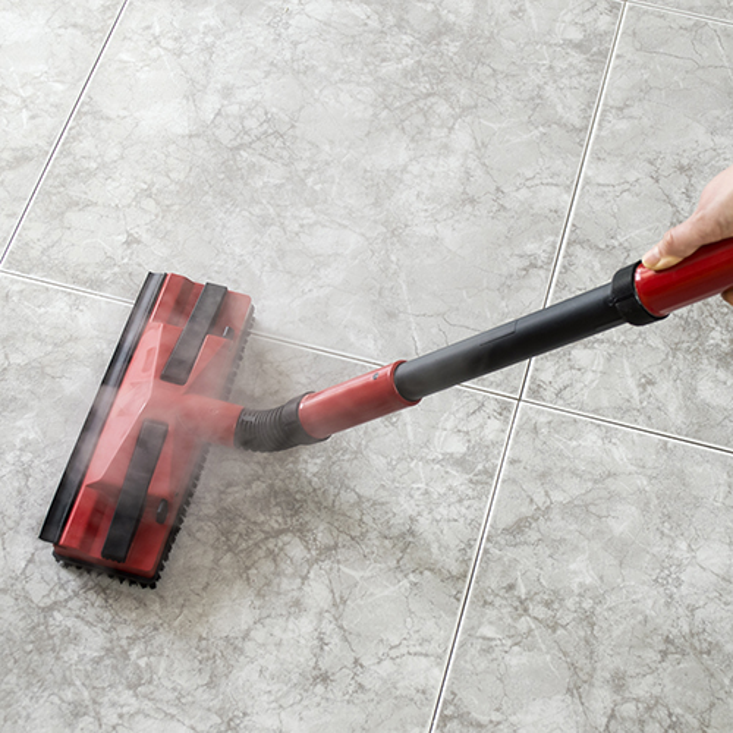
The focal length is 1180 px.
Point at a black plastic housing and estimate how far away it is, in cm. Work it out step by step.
Position in the image: (524, 337)
Opposite edges: (395, 384), (635, 296)
Span in pixels = √((635 − 395)² + (384 − 296)²) = 256 px
True span ≈ 20.6 cm
Distance = focal length × true span / span in pixels = 1180 × 20.6 / 256 = 95.0 cm
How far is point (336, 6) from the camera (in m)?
1.464
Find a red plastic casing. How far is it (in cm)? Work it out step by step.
Position in the image: (169, 409)
Opposite edges: (101, 565), (230, 292)
Span in pixels = √((230 − 101)² + (565 − 292)²) = 302 px
True span ≈ 29.6 cm
Distance = focal length × true span / span in pixels = 1180 × 29.6 / 302 = 115.7 cm
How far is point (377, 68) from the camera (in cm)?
142.8
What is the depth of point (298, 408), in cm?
112.4
